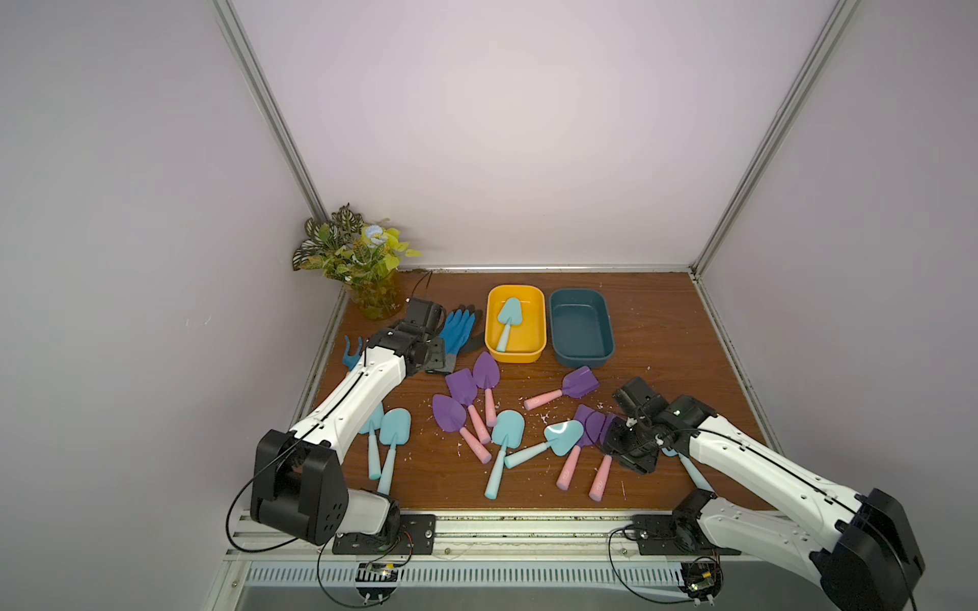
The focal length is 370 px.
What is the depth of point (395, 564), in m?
0.72
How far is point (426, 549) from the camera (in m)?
0.73
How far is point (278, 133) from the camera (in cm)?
87.9
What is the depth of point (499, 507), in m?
0.79
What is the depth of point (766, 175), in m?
0.95
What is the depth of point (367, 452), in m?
0.84
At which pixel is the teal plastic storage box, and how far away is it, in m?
(579, 320), 1.089 m
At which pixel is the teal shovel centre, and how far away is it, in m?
(508, 428), 0.884 m
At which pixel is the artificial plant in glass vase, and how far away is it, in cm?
(362, 254), 99.6 cm
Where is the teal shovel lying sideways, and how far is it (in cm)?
(560, 437), 86.8 cm
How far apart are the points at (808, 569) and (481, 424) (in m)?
0.60
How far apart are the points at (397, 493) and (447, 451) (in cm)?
13.5
